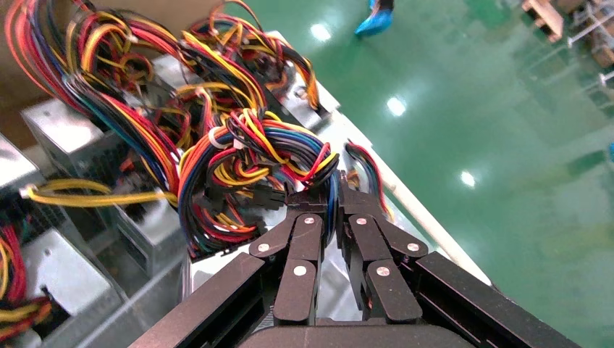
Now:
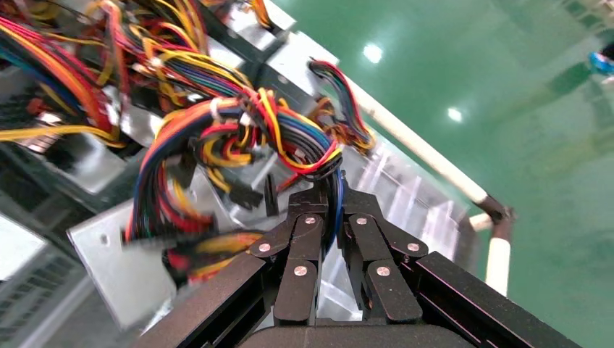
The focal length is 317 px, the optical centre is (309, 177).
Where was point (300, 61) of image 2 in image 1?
[339, 143]
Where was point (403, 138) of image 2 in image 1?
[419, 211]
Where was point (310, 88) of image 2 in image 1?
[344, 164]
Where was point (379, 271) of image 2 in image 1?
on the gripper
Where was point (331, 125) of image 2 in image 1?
hidden
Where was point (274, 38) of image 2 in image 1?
[319, 118]
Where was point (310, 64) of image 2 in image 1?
[346, 146]
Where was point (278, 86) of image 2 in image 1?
hidden
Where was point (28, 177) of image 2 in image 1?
[95, 212]
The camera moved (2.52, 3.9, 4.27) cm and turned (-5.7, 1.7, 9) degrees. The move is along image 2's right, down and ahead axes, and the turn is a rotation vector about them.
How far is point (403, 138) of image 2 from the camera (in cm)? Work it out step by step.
Same point in image 1: (419, 211)
Lens distortion: small
Corrected for the turn = (419, 211) rotated by (5.7, -1.7, -9) degrees = (410, 163)
Parallax in y = 163 - 138 = 25 px
Pixels from centre = 163 - 177 = -14 px
Depth = (focal length · move down - pixels from centre · move ahead) / parallax = (317 · 3.9 - (-14) · 4.27) / 25 = (1236.3 - (-59.78)) / 25 = 1296.08 / 25 = 51.8 cm
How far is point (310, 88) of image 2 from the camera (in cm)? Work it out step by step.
Same point in image 1: (344, 164)
Lens distortion: small
Corrected for the turn = (344, 164) rotated by (5.7, -1.7, -9) degrees = (330, 128)
Parallax in y = 128 - 88 = 40 px
Pixels from centre = 128 - 177 = -49 px
Depth = (focal length · move down - pixels from centre · move ahead) / parallax = (317 · 3.9 - (-49) · 4.27) / 40 = (1236.3 - (-209.23)) / 40 = 1445.53 / 40 = 36.1 cm
